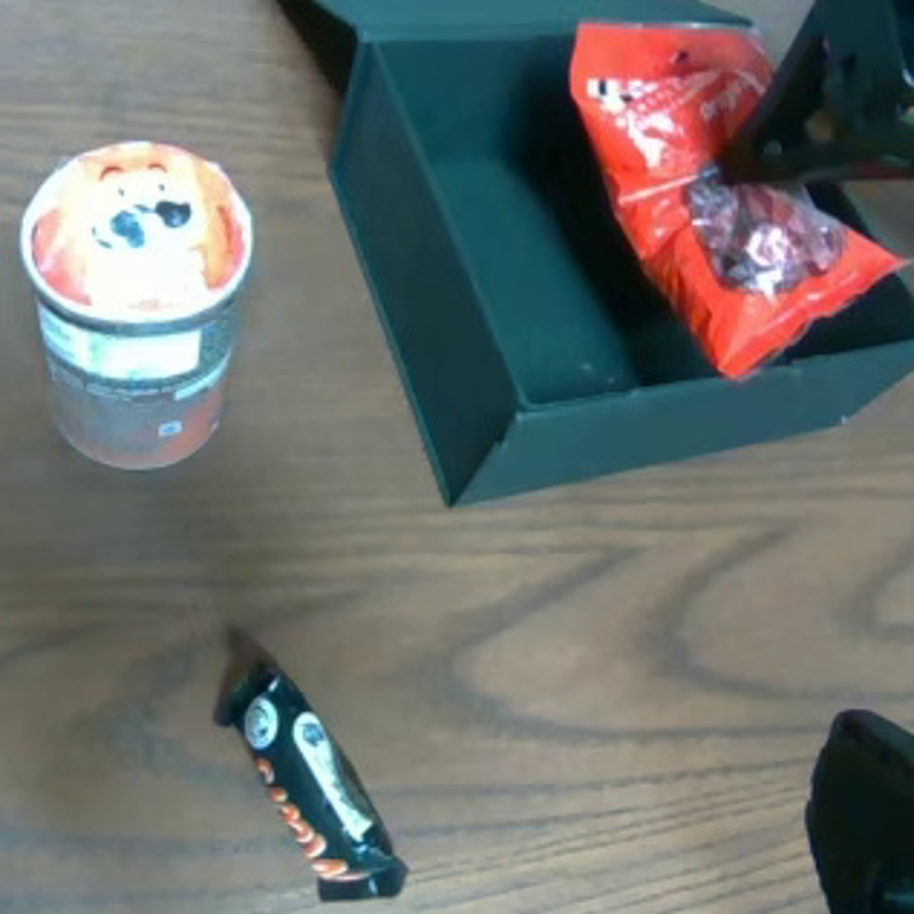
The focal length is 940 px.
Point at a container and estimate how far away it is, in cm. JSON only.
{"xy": [134, 237], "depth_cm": 29.1}
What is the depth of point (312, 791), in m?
0.287
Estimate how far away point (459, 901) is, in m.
0.310
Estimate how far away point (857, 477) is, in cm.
43.3
